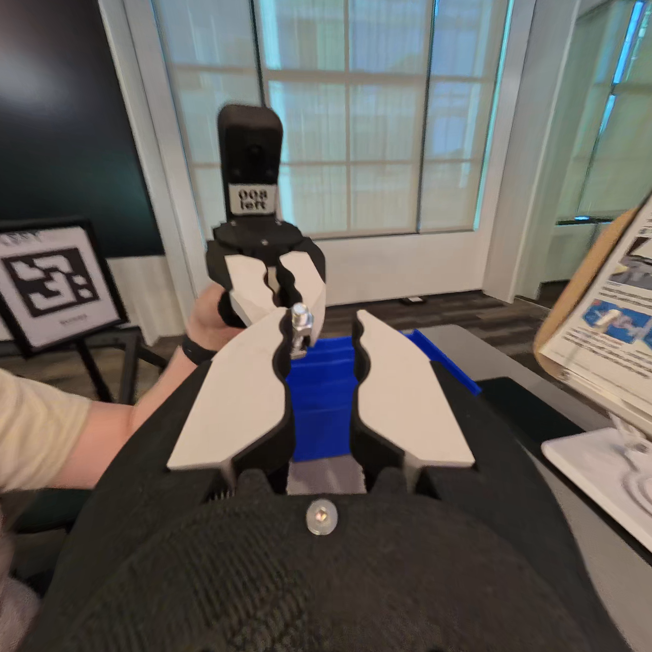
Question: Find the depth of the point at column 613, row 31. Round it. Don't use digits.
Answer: two hundred sixty-nine centimetres

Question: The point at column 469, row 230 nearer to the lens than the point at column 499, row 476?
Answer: no

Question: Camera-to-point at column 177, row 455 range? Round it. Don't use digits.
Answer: six centimetres

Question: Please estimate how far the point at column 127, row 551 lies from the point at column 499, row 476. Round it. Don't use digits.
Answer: seven centimetres

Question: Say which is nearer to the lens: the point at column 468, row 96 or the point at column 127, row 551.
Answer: the point at column 127, row 551

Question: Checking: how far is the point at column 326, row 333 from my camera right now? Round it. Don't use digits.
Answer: two hundred fifty-three centimetres

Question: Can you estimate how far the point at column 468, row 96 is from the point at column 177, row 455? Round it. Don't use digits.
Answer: three hundred seventy-three centimetres

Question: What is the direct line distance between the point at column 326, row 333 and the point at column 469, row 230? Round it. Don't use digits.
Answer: two hundred eight centimetres

